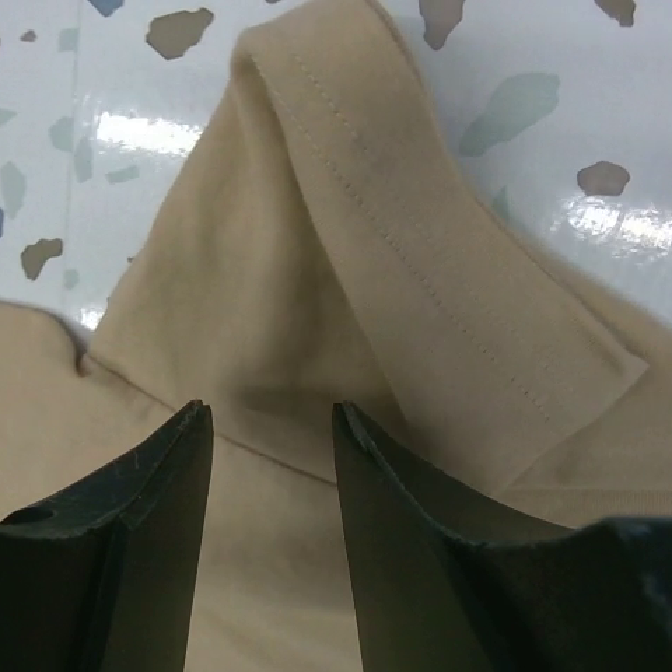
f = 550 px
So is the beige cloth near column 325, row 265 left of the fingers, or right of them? Right
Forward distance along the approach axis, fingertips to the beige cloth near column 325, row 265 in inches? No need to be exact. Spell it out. One inch
